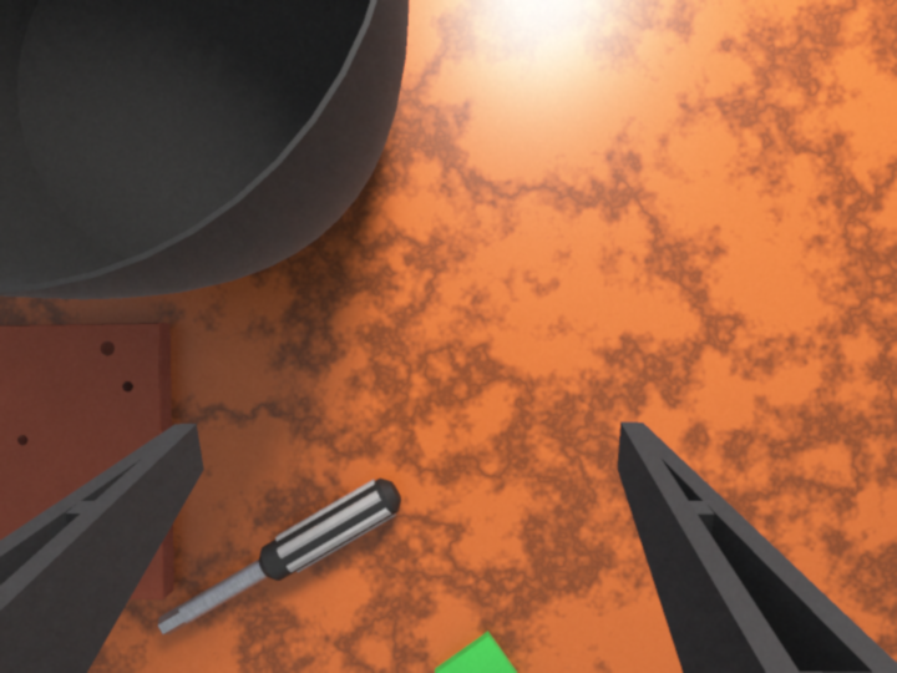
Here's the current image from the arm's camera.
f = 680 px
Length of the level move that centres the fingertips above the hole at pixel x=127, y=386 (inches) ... 4.7 in
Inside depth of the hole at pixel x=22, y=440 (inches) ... 0.2 in
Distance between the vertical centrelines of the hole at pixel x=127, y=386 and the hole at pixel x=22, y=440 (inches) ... 1.8 in
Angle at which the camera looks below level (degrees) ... 88 deg
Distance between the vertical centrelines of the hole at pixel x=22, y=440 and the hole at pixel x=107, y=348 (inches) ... 1.9 in
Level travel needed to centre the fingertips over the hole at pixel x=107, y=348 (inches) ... 5.1 in
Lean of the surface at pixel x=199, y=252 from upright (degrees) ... 1 deg
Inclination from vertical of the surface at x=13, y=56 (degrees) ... 15 deg
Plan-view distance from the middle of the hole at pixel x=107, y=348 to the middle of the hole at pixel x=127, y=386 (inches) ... 0.7 in
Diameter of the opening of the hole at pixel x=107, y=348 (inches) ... 0.2 in
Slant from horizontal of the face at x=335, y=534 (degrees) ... 8 deg
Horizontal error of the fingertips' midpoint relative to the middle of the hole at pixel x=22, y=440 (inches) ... 6.4 in
